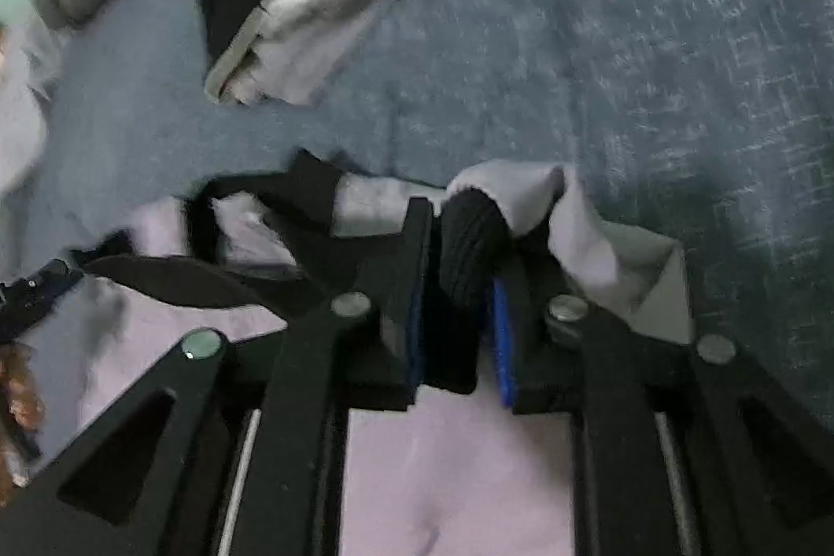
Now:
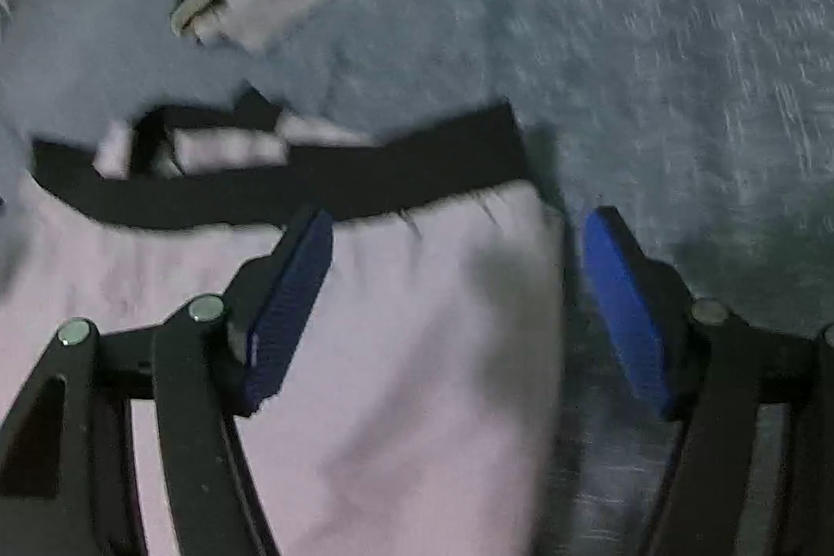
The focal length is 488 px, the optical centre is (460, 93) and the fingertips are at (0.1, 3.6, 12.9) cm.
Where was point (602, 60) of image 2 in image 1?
[693, 52]
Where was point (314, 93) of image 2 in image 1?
[373, 142]
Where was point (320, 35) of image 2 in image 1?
[367, 76]
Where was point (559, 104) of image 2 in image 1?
[656, 114]
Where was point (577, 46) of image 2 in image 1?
[661, 39]
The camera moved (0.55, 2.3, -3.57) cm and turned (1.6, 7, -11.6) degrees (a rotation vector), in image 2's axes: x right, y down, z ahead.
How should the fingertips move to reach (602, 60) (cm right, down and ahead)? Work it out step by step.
Same point in image 1: (693, 52)
Lens distortion: significant, but it mostly cancels in the depth
With the camera's turn undone = (693, 52) rotated by (-1.6, -7, 11.6) degrees = (626, 107)
Shift in y = 107 - 60 = 47 px
Pixels from centre = 107 - 93 = 14 px
Depth = (focal length · move down - pixels from centre · move ahead) / shift = (488 · 2.3 - 14 · (-3.57)) / 47 = (1122.4 - (-49.98)) / 47 = 1172.38 / 47 = 24.9 cm
Right of the camera ≈ 7.5 cm
Down from the camera ≈ -1.7 cm
From the fingertips = (right, down, depth) - fingertips = (7.5, -1.7, 24.9) - (0.1, 3.6, 12.9) = (7.4, -5.3, 12.0) cm
If I closed now, would that point be between the fingertips? no
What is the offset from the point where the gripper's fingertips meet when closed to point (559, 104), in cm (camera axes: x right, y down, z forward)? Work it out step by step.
Same point in image 1: (656, 114)
Lens distortion: small
With the camera's turn undone = (656, 114) rotated by (-1.6, -7, 11.6) degrees = (581, 158)
Shift in y = 158 - 104 = 54 px
Pixels from centre = 158 - 93 = 65 px
Depth = (focal length · move down - pixels from centre · move ahead) / shift = (488 · 2.3 - 65 · (-3.57)) / 54 = (1122.4 - (-232.05)) / 54 = 1354.45 / 54 = 25.1 cm
Right of the camera = (x - centre x) · depth / focal length = (559 - 460) · 25.1 / 488 = 5.1 cm
Down from the camera = (y - centre y) · depth / focal length = (104 - 93) · 25.1 / 488 = 0.6 cm
From the fingertips = (right, down, depth) - fingertips = (5.1, 0.6, 25.1) - (0.1, 3.6, 12.9) = (5.0, -3.0, 12.2) cm
If I closed now, would that point be between the fingertips? no
